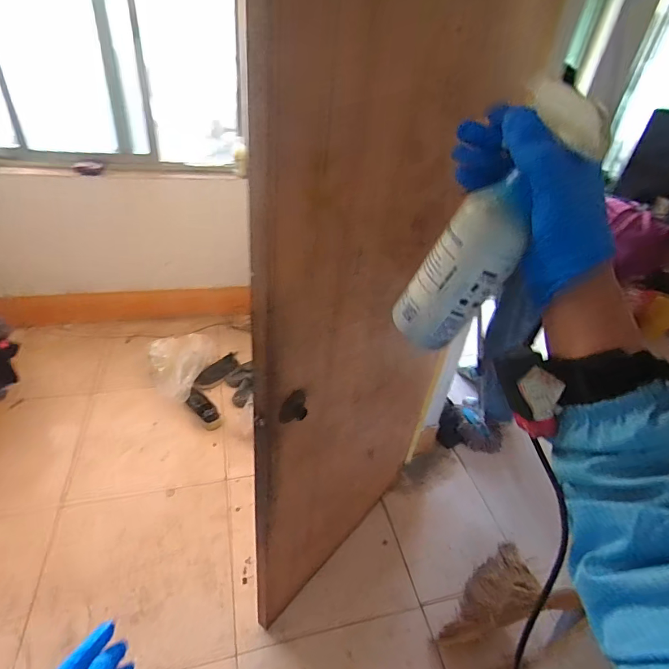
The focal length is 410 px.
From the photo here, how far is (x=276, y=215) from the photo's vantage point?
49.9cm

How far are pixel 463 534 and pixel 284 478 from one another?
113.1 cm

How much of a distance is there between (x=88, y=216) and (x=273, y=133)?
2.452 m

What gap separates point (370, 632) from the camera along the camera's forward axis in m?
1.368

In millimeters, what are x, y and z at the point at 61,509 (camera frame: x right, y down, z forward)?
(-1094, 702, 1651)

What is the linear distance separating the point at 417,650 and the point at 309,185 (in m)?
1.511

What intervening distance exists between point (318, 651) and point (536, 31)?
1.726 metres

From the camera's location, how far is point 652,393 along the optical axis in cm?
28.2

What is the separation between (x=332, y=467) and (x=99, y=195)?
2.151 meters

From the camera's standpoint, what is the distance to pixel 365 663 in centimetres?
129.4

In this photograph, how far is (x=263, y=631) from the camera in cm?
132.9

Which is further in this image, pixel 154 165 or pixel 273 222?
pixel 154 165

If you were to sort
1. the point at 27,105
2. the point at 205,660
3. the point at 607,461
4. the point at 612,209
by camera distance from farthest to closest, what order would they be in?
the point at 27,105, the point at 612,209, the point at 205,660, the point at 607,461

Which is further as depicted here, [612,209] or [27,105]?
[27,105]

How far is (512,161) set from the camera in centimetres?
30.2

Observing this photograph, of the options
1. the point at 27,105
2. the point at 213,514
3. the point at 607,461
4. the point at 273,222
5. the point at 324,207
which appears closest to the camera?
the point at 607,461

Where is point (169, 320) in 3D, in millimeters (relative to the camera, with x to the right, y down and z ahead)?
(-1106, -93, 2763)

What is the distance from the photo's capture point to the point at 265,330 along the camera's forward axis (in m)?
0.598

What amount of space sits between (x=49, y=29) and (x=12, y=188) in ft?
2.666

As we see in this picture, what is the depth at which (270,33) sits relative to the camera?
0.392 m

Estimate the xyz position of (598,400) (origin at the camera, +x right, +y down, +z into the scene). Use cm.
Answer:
(19.1, 4.8, 29.8)

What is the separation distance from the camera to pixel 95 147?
222.8cm

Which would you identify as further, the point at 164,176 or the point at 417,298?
the point at 164,176
